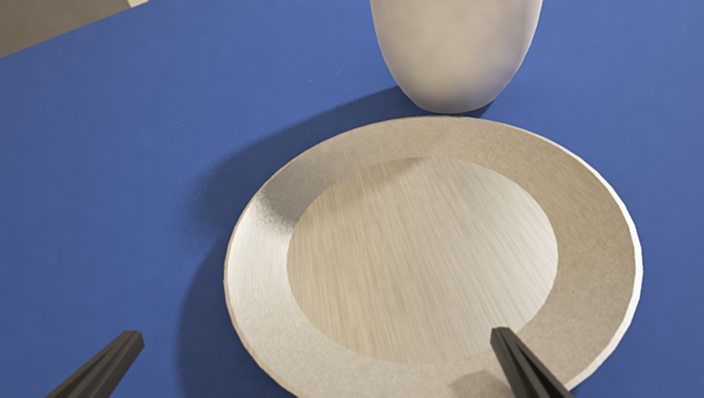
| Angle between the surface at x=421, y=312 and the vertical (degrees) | 90 |
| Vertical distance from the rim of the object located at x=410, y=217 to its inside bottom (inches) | 0.4 |
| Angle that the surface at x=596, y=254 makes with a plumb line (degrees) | 63 |
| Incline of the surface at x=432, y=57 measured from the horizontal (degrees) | 84 |
